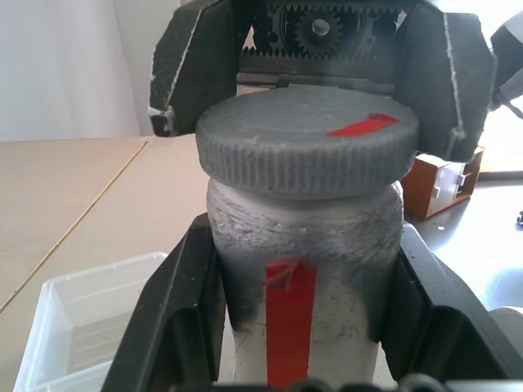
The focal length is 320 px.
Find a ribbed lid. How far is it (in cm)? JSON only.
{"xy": [262, 128], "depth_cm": 5.9}
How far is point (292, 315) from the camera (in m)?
0.065
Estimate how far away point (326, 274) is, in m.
0.062
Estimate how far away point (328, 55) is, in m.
0.105
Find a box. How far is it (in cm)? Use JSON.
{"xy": [86, 306], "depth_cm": 25.8}
